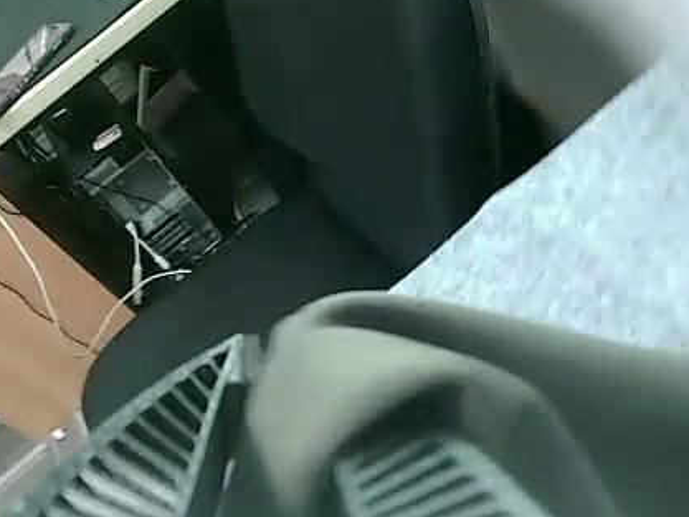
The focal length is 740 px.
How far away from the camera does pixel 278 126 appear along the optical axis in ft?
3.04

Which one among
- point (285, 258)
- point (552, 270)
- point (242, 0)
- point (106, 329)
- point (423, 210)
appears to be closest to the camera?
point (552, 270)

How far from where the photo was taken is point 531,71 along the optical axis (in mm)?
994

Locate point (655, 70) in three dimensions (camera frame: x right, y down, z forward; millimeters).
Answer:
(191, -116, 467)

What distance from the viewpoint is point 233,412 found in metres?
0.12

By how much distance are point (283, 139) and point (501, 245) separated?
54.5 centimetres

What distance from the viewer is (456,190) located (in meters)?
0.65

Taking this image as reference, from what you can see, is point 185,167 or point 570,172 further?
point 185,167

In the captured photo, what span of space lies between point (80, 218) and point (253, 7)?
0.90 m

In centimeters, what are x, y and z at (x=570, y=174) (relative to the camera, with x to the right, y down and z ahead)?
(13.3, -5.0, 44.7)

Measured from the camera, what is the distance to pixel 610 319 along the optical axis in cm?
38.7

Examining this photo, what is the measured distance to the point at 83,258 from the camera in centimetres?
145.0

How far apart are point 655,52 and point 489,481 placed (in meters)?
0.79

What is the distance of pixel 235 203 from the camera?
5.843 ft

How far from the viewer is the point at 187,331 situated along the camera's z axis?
3.375ft

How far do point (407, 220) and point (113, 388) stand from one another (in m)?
0.51

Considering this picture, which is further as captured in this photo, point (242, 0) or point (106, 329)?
point (106, 329)
